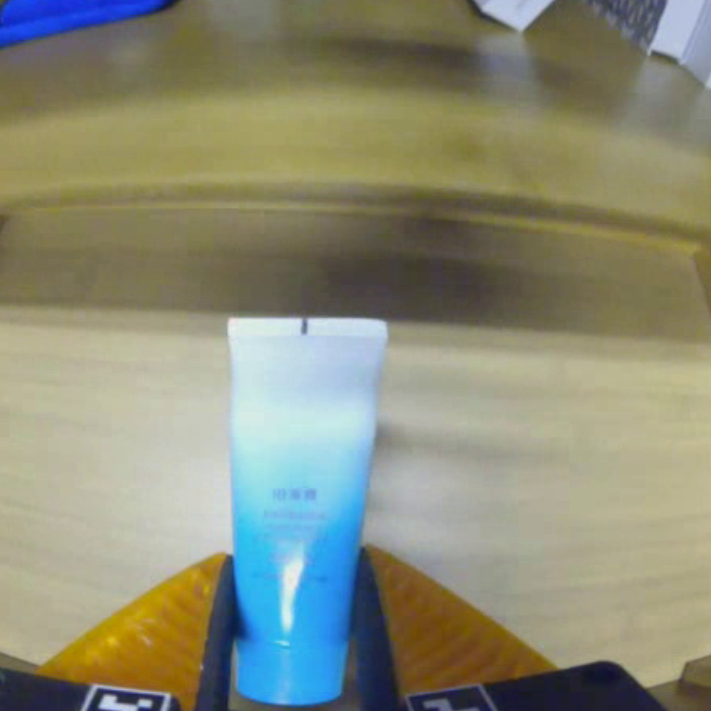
**Can you estimate how wide the tube near (x=303, y=492) actually is? Use centimetres. Round it. Digits only.**
3

**which is nearer, the tube near (x=303, y=492) or the open drawer near (x=69, y=462)**
tube

**what is distance between the tube near (x=303, y=492) and the countertop near (x=323, y=101)
Use centimetres. Round it. Digits only.**
16

